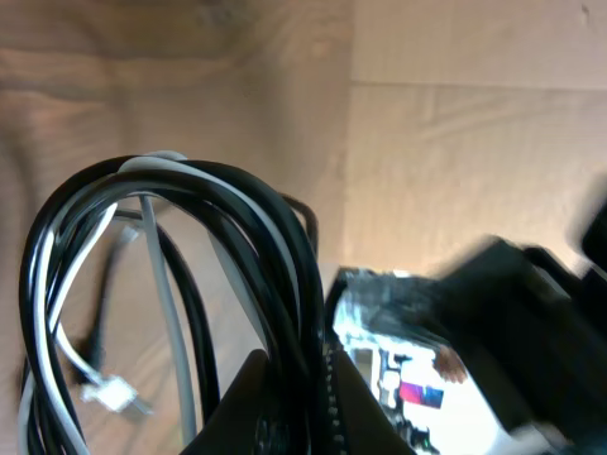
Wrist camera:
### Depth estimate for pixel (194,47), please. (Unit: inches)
It's 10.7 in away.

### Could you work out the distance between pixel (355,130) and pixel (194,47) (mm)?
It comes to 585 mm.

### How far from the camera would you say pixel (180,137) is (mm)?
Approximately 270 mm.

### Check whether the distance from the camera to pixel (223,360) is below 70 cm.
yes

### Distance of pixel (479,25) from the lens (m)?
About 0.688 m from the camera.

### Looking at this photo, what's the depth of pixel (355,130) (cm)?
Around 82.4 cm.

